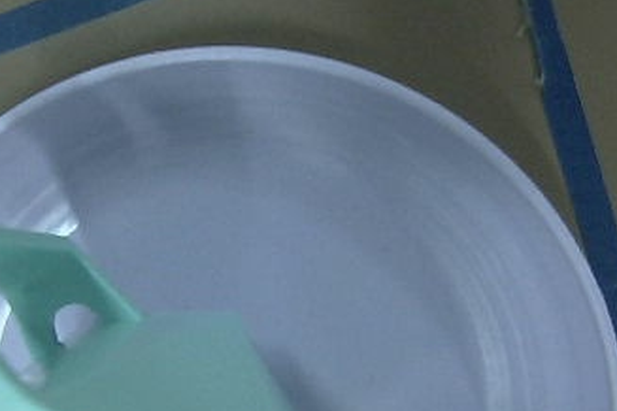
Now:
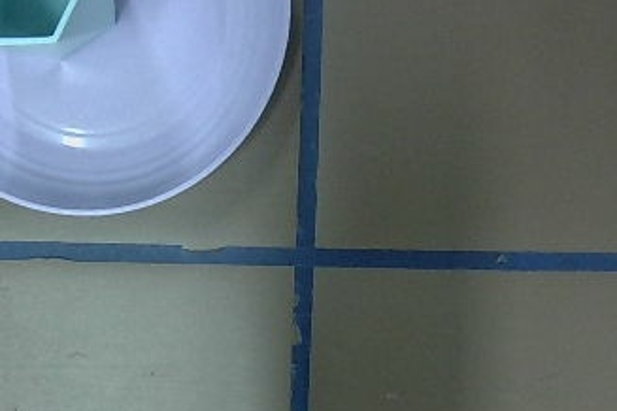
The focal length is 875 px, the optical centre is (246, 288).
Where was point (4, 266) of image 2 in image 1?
out of view
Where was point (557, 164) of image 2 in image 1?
out of view
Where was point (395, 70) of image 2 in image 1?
out of view
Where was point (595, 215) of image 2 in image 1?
out of view
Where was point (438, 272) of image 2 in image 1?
out of view
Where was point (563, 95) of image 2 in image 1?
out of view
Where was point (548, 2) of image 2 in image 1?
out of view
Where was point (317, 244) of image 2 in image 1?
out of view
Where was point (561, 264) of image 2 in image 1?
out of view
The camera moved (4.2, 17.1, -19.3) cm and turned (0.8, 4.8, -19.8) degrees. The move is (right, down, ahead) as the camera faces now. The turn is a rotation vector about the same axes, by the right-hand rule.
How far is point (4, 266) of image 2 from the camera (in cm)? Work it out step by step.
Match in image 1: out of view, so can't triangulate
Depth by eye ~ 45.9 cm
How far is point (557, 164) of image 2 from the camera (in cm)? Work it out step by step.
Match in image 1: out of view, so can't triangulate
Depth by eye ~ 44.9 cm
